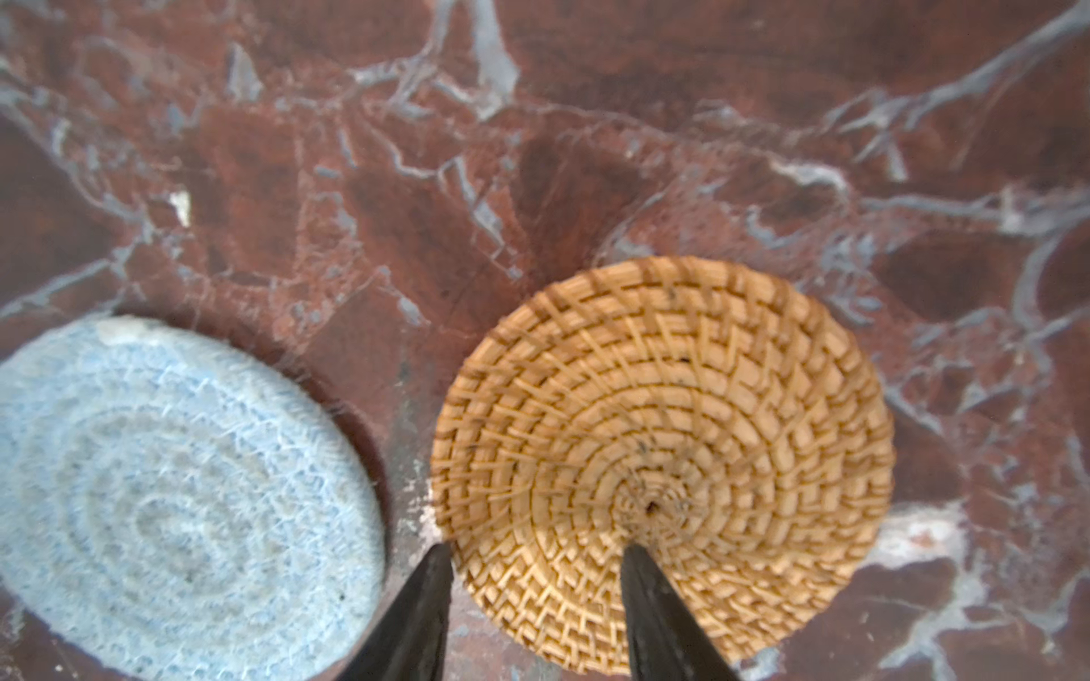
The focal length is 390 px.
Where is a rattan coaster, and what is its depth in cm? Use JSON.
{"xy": [665, 461], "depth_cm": 9.0}
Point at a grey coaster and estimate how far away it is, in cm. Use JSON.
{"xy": [177, 500], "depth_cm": 9.5}
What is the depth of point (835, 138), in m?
0.07
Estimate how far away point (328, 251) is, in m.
0.08
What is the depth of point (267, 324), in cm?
8.8
